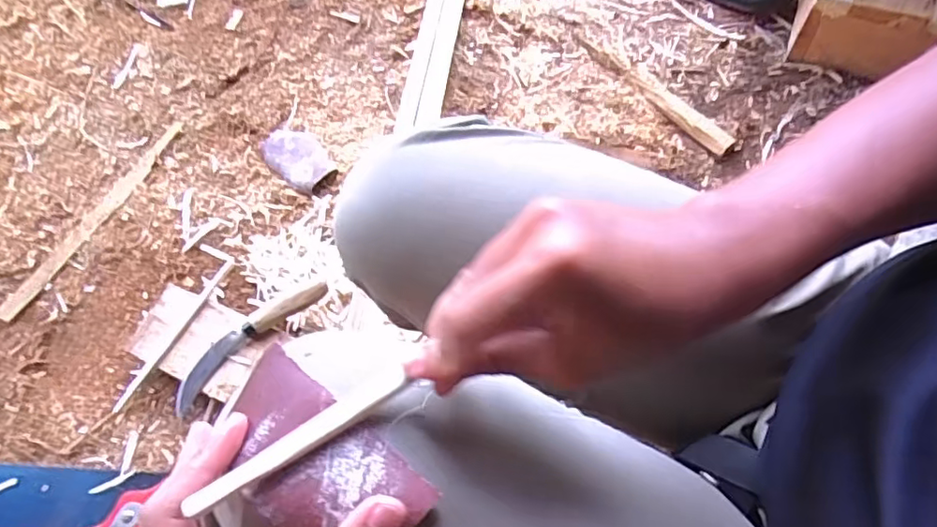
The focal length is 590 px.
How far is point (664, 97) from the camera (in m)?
0.860
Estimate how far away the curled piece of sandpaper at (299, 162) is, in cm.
77.7
